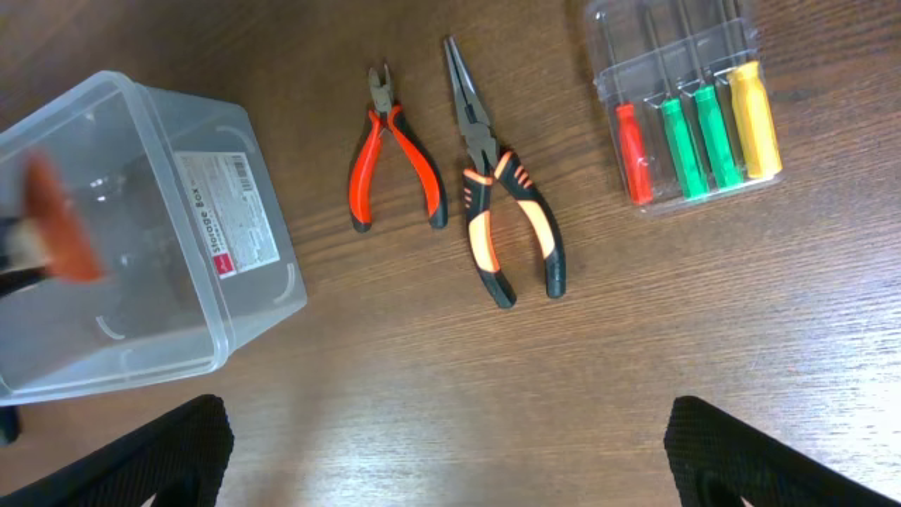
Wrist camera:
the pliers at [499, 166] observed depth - 26.8 centimeters
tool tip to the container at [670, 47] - 21.7 centimeters
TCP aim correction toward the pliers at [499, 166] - right: 3.0 centimeters, up: 0.5 centimeters
